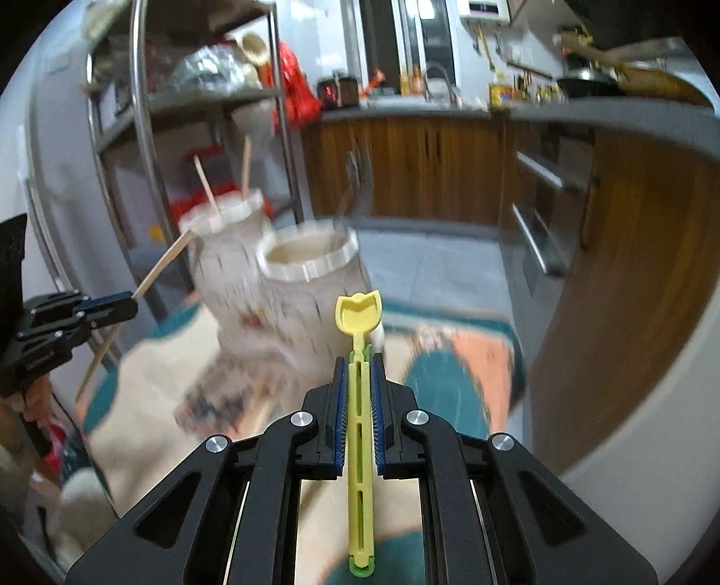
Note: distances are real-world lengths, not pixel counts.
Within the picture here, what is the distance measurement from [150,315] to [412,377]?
3.151 feet

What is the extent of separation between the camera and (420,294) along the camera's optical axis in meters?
1.20

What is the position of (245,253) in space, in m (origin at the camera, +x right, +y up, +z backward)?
(-0.093, 0.035, -0.207)

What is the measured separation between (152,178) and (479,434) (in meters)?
0.69

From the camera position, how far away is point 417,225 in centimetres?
163.7

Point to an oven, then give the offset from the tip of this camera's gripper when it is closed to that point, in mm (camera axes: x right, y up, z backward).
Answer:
[540,216], offset (542, 280, -556)

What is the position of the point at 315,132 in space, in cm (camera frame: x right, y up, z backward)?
(-27.5, 100.7, -146.2)

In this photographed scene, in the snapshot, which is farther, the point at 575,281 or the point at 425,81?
the point at 425,81

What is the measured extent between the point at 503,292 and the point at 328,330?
1.15 meters

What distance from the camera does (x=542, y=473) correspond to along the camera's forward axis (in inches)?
1.95

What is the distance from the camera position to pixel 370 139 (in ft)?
4.59

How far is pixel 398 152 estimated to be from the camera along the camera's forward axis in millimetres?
1403

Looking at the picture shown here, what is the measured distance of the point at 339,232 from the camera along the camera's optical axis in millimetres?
224

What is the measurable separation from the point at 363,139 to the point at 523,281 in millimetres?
1153

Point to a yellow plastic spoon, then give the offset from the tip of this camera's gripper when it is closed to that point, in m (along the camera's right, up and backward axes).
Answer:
(358, 311), offset (-0.002, 0.029, -0.018)

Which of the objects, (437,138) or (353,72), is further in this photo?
(353,72)

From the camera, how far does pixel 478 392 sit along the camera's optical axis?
8.52 inches

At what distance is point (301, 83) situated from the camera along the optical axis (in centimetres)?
113.5

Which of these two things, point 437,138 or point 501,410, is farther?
point 437,138
